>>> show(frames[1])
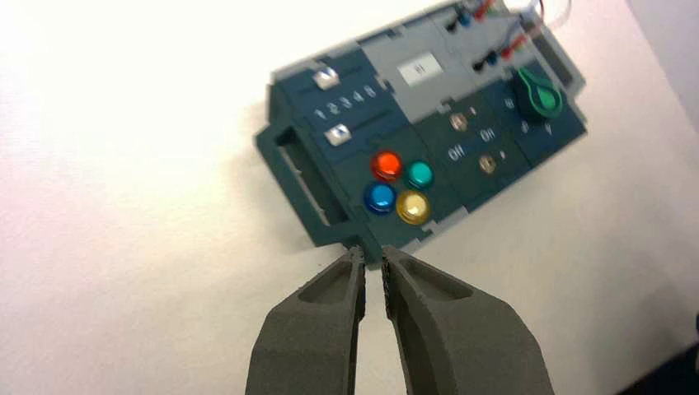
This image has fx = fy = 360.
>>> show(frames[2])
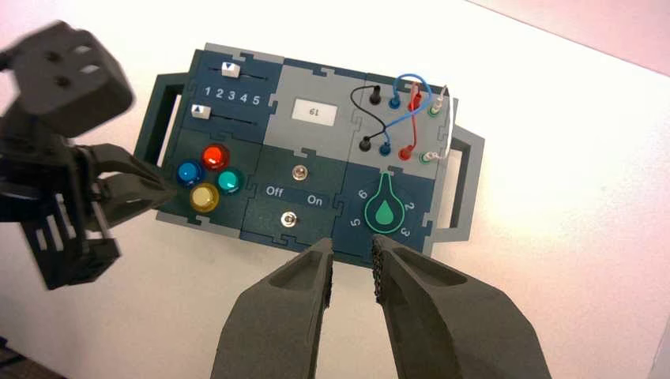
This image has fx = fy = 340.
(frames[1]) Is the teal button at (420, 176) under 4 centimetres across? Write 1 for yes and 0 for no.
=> 1
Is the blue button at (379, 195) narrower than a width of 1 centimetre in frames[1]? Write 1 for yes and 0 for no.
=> 0
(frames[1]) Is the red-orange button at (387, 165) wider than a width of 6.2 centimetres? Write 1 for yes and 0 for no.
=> 0
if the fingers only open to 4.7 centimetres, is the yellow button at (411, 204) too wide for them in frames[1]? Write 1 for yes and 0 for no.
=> 0
